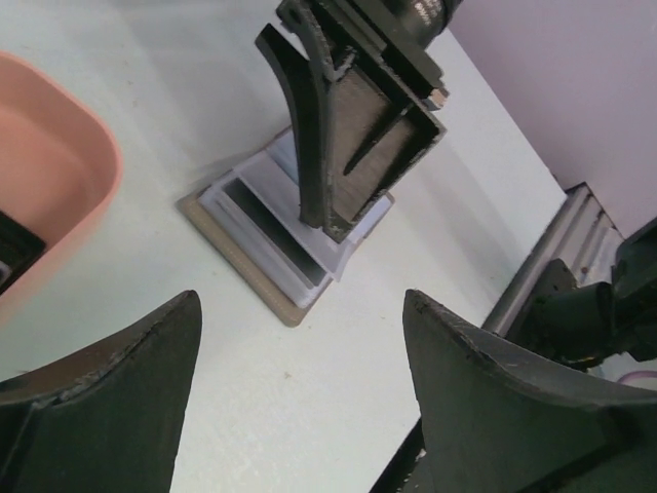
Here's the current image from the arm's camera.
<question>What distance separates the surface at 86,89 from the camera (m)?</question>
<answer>0.261 metres</answer>
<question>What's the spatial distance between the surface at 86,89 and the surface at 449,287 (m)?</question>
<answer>0.312 metres</answer>
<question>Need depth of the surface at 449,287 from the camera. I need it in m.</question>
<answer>0.389 metres</answer>
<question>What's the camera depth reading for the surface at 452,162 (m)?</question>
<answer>0.473 metres</answer>
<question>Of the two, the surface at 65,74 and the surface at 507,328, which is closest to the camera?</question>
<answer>the surface at 65,74</answer>
